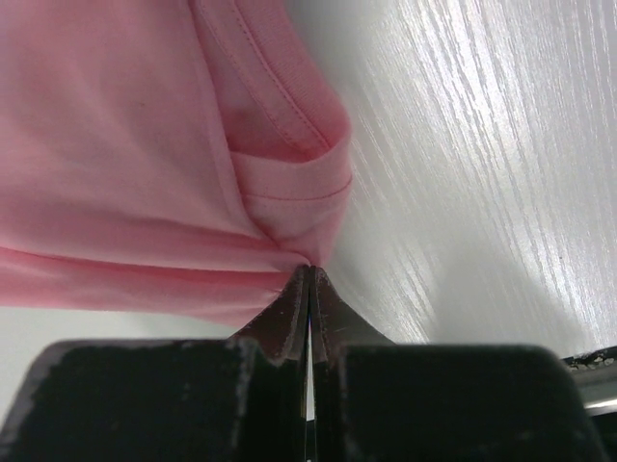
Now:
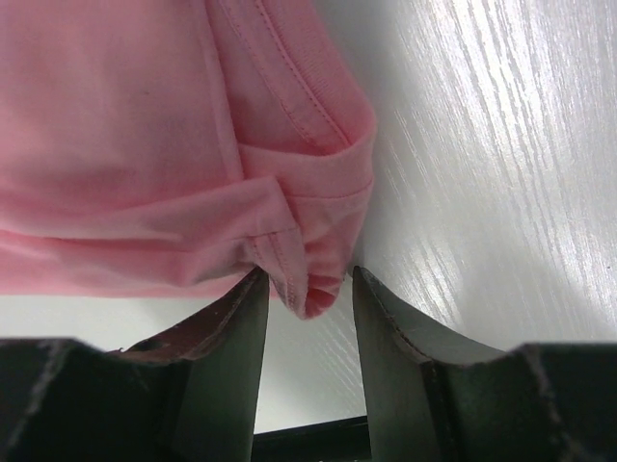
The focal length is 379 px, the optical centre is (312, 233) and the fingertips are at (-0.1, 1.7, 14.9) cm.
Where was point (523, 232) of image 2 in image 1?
[484, 228]
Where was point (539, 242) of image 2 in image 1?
[498, 236]
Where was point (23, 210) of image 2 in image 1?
[28, 227]
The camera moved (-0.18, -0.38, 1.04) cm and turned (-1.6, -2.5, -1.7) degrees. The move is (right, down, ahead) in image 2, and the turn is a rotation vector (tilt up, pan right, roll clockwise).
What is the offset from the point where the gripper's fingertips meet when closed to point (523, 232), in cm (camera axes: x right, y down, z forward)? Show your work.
Same point in image 1: (484, 228)
Lens distortion: small, but the shift is too small to rely on once the turn is undone
Depth by eye ~ 13.1 cm
Right of the camera = (x - centre x) * depth / focal length = (523 - 312) * 13.1 / 379 = 7.3 cm
Down from the camera = (y - centre y) * depth / focal length = (232 - 233) * 13.1 / 379 = 0.0 cm
Offset = (right, down, depth) - fingertips = (7.3, 0.0, 13.1) - (-0.1, 1.7, 14.9) = (7.4, -1.7, -1.8) cm
Between the fingers? no
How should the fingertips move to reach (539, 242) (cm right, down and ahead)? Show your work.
Same point in image 1: (498, 236)
Lens distortion: small
With the camera's turn undone = (498, 236) rotated by (1.6, 2.5, 1.7) degrees = (519, 231)
Disparity in x = 519 - 539 = -20 px
Pixels from centre = 519 - 312 = 207 px
Depth = (focal length * move right - pixels from centre * move ahead) / disparity = (379 * (-0.18) - 207 * 1.04) / (-20) = (-68.22 - 215.28) / (-20) = -283.5 / (-20) = 14.2 cm
Right of the camera = (x - centre x) * depth / focal length = (539 - 312) * 14.2 / 379 = 8.5 cm
Down from the camera = (y - centre y) * depth / focal length = (242 - 233) * 14.2 / 379 = 0.3 cm
Offset = (right, down, depth) - fingertips = (8.5, 0.3, 14.2) - (-0.1, 1.7, 14.9) = (8.6, -1.4, -0.7) cm
Between the fingers? no
